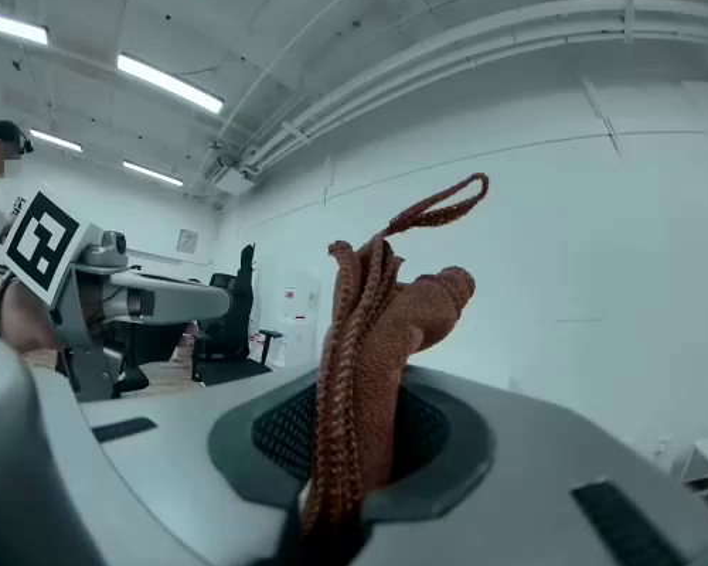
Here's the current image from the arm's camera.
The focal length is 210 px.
what is distance of point column 283, row 115 to the camera
=> 2.22 m
How far does the camera sit from point column 323, row 244?
=> 2.19 m
Point to the cloth, then give the depth in meters.
=> column 371, row 341, 0.08 m
